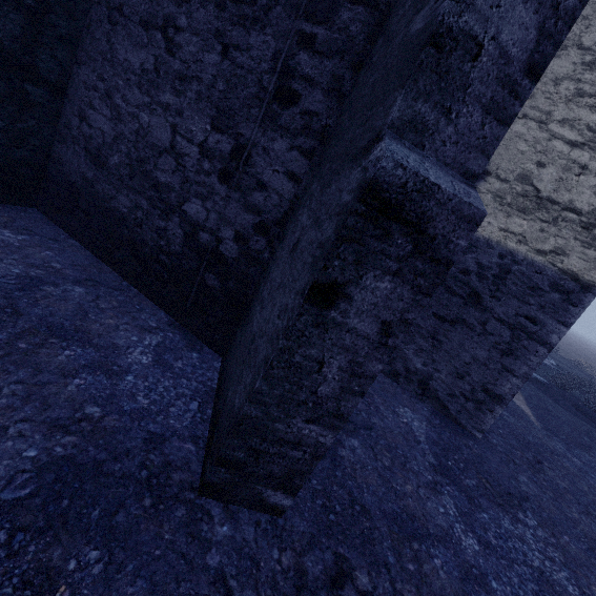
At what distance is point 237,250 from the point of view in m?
3.48

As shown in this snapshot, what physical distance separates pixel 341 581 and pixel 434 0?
10.8 feet

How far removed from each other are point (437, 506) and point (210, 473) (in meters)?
2.34

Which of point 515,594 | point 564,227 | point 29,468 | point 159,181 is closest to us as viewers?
point 29,468

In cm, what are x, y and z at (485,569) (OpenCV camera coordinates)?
(151, 219, 286)

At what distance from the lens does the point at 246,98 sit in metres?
3.27

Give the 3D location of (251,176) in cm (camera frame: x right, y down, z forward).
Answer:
(-47, -123, 333)

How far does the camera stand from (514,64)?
1580mm

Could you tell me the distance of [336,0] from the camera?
2.83 m

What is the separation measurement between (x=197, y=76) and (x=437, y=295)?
4206mm

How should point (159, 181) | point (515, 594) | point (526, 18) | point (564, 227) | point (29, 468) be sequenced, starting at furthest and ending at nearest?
point (564, 227), point (159, 181), point (515, 594), point (29, 468), point (526, 18)

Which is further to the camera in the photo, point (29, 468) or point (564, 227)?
point (564, 227)

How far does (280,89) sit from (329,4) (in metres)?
0.78

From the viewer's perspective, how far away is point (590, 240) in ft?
14.0

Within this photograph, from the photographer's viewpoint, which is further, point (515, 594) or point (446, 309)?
point (446, 309)

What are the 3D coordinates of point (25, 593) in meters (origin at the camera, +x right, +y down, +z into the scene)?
(-1.16, 1.26, 1.44)

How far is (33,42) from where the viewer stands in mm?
3767

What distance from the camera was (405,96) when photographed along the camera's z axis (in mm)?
1542

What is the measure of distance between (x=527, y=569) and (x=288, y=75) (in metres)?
4.93

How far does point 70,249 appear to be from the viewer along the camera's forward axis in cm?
421

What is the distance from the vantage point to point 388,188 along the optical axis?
5.07 feet

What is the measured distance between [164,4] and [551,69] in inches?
185

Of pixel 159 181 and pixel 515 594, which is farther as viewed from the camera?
pixel 159 181
